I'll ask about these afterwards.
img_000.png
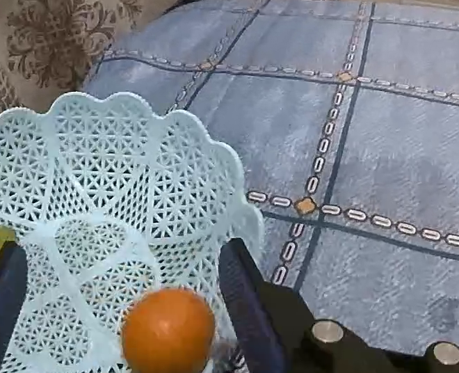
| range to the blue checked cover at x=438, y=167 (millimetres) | 253 |
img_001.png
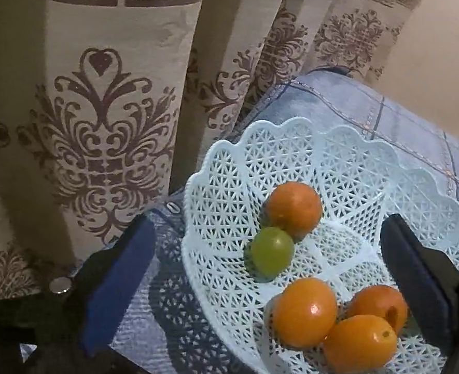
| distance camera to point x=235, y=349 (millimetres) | 116 |
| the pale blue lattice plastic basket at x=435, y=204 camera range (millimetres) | 222 |
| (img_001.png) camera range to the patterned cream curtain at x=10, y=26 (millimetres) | 123 |
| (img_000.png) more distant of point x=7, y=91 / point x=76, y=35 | point x=76, y=35 |
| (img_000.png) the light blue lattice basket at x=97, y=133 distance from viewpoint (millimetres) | 268 |
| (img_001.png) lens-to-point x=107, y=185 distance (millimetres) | 184 |
